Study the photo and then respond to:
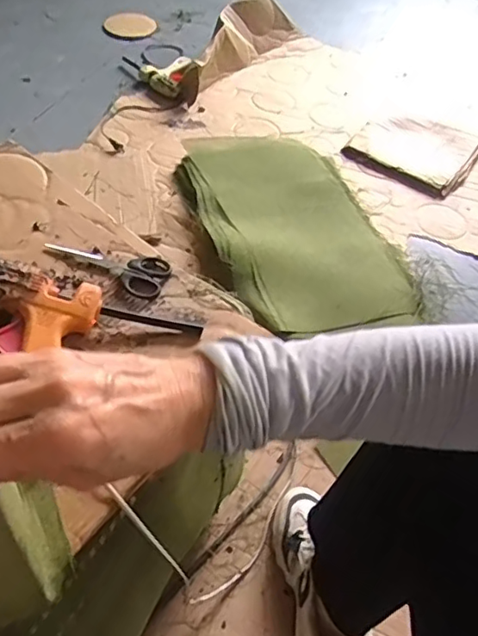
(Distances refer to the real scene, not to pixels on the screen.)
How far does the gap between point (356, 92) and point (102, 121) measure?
0.740 metres

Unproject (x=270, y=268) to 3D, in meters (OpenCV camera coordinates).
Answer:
(0.058, -0.094, 1.081)

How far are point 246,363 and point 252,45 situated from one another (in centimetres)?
157.9

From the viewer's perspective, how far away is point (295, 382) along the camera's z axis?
31.0cm

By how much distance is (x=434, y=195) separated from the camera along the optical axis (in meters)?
1.350

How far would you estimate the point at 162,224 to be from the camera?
3.953 feet

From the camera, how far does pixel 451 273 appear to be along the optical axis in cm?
118.5

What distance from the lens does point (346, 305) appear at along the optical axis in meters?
1.064

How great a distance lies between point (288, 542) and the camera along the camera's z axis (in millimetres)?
789

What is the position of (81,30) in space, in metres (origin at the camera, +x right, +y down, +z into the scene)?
(-0.469, -0.856, 1.688)

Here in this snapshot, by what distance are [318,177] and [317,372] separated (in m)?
1.050

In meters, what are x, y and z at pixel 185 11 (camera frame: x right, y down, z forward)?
(-0.171, -0.983, 1.820)

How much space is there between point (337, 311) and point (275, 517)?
0.393 meters

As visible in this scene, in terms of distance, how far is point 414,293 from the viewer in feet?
3.801

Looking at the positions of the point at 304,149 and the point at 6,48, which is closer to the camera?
the point at 304,149

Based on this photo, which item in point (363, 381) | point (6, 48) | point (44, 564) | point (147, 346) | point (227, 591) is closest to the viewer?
point (363, 381)

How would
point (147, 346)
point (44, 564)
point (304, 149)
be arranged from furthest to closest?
point (304, 149) > point (147, 346) > point (44, 564)

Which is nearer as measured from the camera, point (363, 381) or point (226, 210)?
point (363, 381)

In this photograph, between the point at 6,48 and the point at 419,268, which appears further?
the point at 6,48

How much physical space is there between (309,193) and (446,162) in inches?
15.62

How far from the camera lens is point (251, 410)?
300 mm

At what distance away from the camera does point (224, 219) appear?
1.181 m

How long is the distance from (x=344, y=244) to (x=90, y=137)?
0.667 meters
